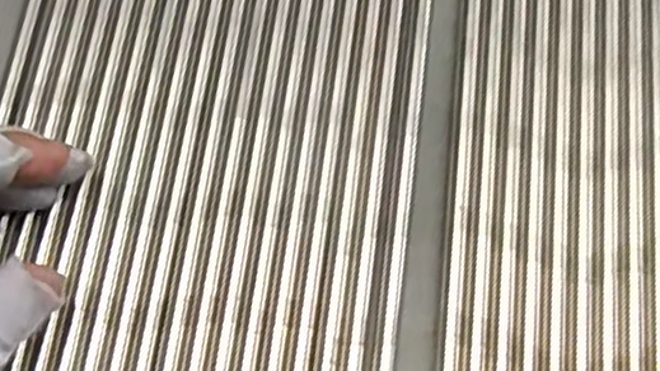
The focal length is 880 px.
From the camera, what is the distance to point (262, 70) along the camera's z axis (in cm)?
30.3

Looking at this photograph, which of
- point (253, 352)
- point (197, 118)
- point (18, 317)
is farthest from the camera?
point (197, 118)

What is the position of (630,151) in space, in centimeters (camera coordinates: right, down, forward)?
(9.8, -1.1, 29.2)

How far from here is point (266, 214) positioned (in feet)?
0.933

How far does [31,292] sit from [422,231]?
0.121 m

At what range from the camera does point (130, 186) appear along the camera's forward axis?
28.7cm

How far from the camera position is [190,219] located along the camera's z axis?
28.4 centimetres

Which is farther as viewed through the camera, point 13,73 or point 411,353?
point 13,73

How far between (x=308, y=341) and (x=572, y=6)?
0.489 feet

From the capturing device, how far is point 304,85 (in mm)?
301

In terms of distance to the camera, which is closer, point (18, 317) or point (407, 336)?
point (18, 317)

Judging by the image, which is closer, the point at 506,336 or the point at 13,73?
the point at 506,336

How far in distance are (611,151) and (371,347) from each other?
0.335 feet

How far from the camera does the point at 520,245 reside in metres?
0.280

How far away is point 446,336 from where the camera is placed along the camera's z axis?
271 mm

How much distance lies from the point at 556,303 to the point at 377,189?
0.066m

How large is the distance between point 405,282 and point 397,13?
0.098 meters

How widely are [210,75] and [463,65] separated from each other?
0.087 m

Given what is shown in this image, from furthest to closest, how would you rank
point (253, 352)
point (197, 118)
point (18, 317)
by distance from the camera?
1. point (197, 118)
2. point (253, 352)
3. point (18, 317)

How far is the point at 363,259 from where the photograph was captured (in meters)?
0.279

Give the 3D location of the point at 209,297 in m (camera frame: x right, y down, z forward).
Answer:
(-0.038, 0.035, 0.275)

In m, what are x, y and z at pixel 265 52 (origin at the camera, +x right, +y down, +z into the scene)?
(-0.023, -0.046, 0.306)

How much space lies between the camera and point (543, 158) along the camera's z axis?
29.1 centimetres
